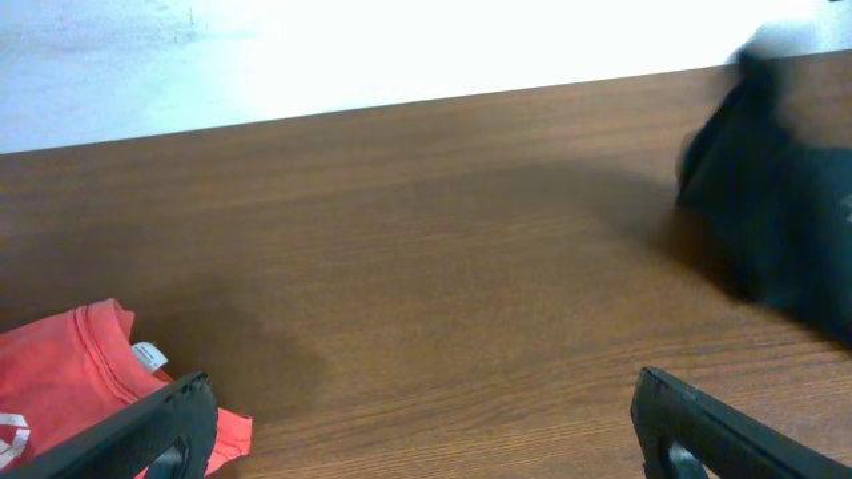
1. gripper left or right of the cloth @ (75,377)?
Right
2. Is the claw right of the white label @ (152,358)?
Yep
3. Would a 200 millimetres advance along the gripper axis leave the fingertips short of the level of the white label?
Nope
